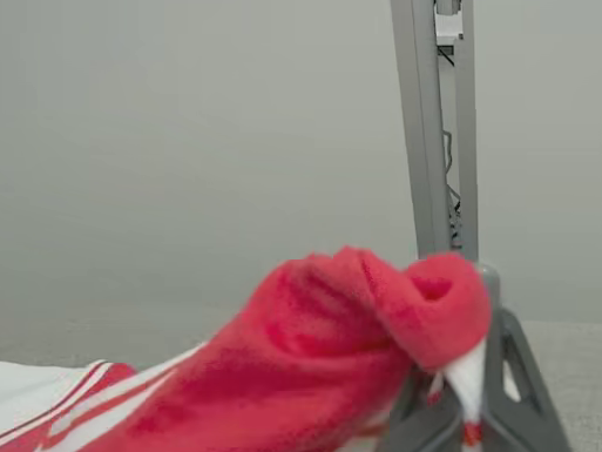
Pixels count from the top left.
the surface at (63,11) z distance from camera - 56 cm.
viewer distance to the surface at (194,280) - 67 cm.
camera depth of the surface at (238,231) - 62 cm.
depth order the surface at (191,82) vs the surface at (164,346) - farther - The surface at (191,82).
